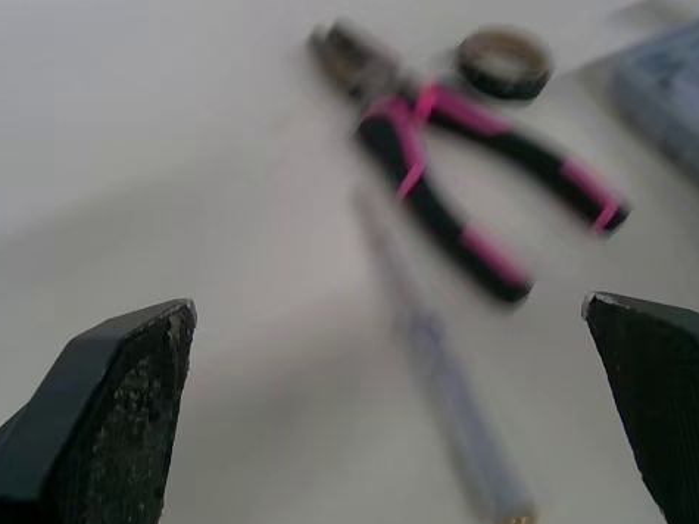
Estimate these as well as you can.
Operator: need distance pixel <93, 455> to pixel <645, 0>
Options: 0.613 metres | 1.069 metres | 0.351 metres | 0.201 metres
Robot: 0.351 metres
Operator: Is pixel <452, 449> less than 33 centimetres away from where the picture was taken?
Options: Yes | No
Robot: Yes
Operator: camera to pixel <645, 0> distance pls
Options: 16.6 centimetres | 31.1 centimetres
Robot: 31.1 centimetres
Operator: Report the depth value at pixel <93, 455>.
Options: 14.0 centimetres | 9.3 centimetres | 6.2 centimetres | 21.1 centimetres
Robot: 6.2 centimetres
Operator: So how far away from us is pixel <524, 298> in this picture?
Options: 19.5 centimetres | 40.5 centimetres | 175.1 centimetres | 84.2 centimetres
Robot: 19.5 centimetres
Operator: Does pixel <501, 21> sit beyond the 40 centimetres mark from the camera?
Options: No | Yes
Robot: No
